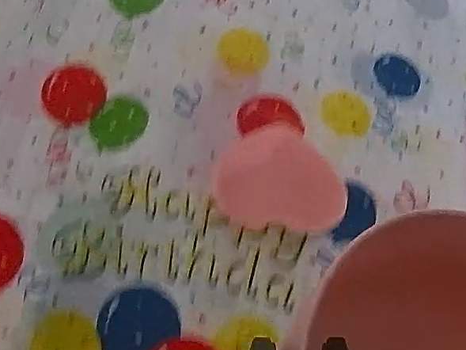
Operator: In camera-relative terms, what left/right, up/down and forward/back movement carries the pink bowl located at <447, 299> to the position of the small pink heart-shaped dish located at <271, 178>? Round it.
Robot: 0.06m left, 0.05m up, 0.15m forward.
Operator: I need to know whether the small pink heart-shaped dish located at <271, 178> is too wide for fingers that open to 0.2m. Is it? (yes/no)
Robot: No.
